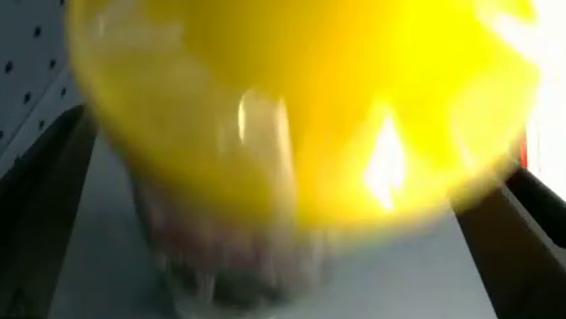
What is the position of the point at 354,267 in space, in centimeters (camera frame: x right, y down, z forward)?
(4.0, 6.2, 25.5)

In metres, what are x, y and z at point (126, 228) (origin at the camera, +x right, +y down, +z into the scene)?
(-0.093, 0.041, 0.246)

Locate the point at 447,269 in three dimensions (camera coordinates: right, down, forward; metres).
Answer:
(0.093, 0.063, 0.261)

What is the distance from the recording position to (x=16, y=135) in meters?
0.210

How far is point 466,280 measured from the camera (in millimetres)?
260

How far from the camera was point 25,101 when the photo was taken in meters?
0.212

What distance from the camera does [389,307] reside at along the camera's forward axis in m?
0.247

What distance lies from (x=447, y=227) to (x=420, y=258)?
0.093ft

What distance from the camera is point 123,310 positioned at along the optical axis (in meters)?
0.225

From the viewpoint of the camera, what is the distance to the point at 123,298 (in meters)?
0.227

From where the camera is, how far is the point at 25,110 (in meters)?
0.213

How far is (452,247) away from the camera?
26.9 cm

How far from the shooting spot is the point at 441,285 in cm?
25.6

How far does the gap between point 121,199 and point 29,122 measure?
0.227 feet
